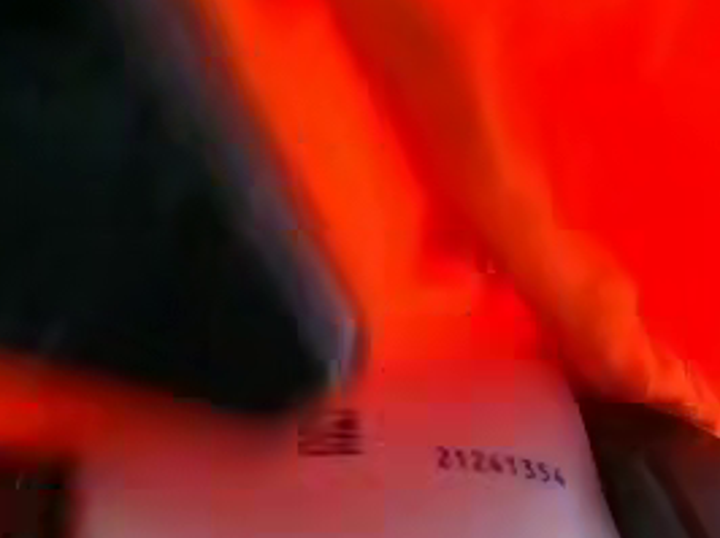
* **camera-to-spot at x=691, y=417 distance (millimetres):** 88
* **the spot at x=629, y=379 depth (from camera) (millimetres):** 85
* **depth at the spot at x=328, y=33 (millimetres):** 74
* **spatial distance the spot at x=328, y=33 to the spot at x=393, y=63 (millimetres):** 5
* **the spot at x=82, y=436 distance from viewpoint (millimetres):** 75
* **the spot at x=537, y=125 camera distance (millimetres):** 82
